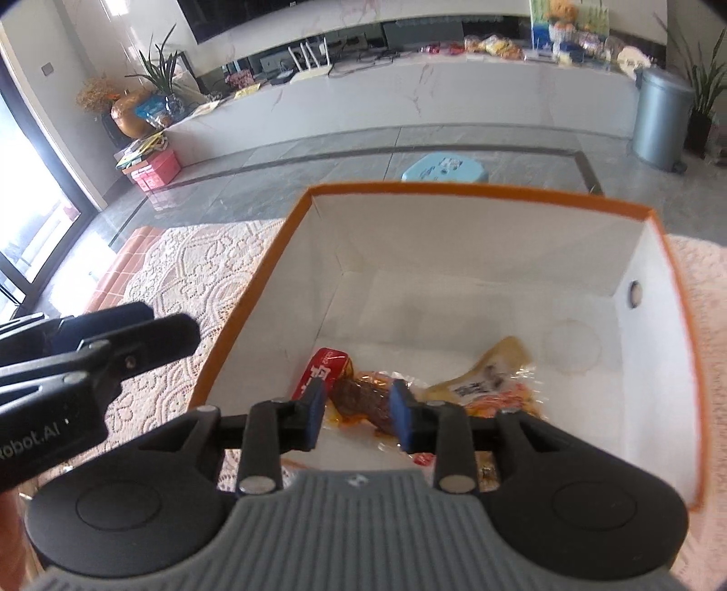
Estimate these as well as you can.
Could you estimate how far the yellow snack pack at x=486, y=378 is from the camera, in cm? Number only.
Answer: 24.4
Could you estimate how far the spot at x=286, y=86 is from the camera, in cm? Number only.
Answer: 129.4
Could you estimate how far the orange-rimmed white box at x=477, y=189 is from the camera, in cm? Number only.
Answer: 23.1
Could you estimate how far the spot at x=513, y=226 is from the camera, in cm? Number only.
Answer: 24.2
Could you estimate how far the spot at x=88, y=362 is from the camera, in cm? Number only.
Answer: 7.9
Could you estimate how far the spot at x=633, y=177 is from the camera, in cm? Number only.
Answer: 88.9
